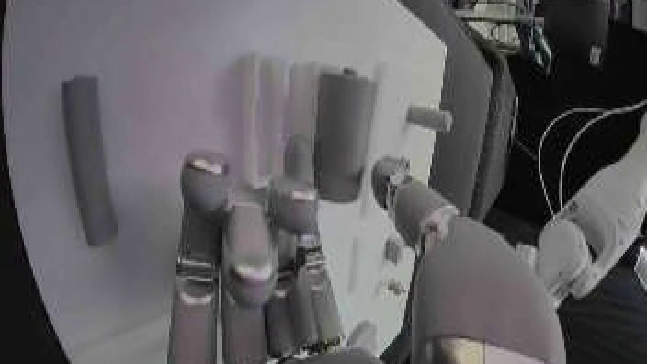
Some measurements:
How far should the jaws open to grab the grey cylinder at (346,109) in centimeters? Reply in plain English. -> I'd put it at 3.3 cm.
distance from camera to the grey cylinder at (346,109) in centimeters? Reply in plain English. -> Depth: 13.4 cm.
